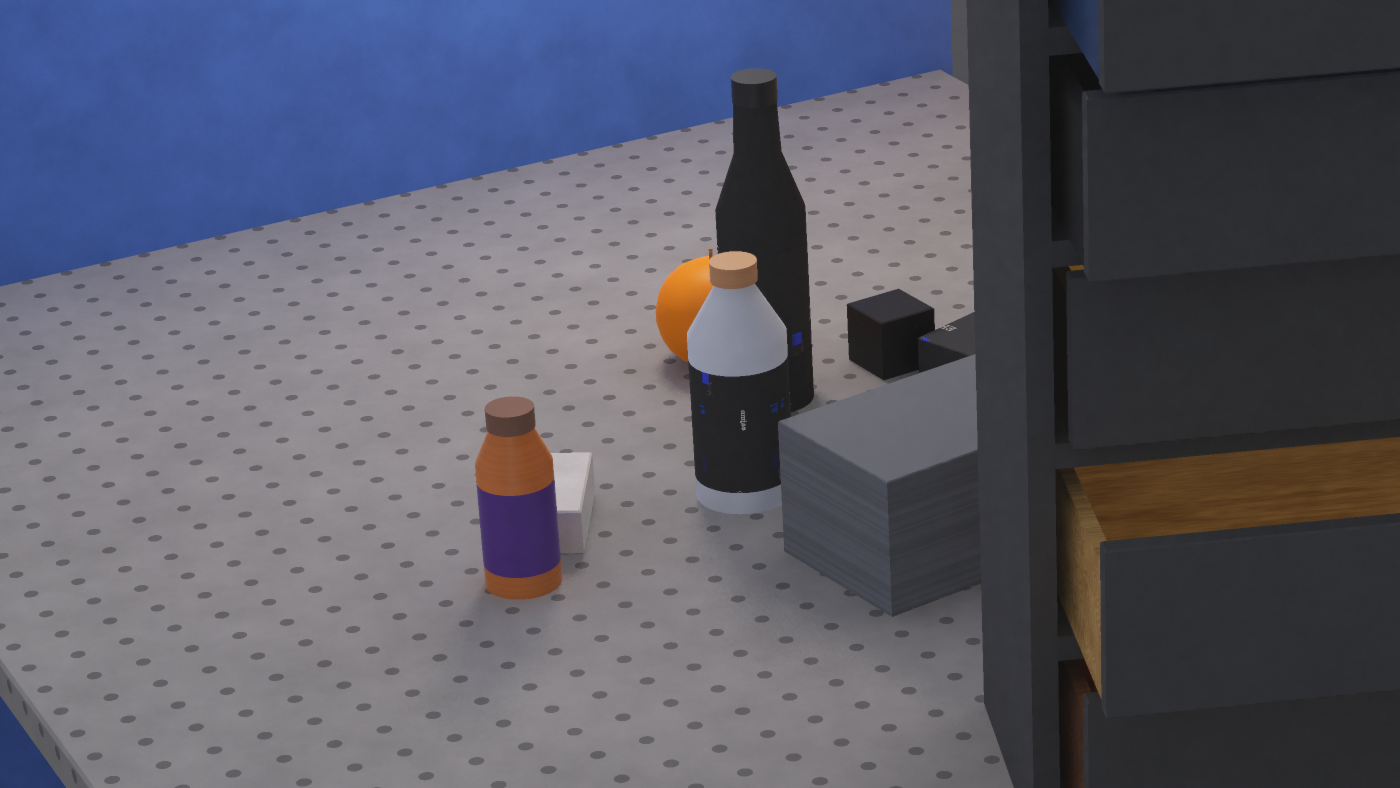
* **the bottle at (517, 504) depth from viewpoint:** 2.23 metres
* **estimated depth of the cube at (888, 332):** 2.51 metres
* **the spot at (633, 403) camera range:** 2.51 metres
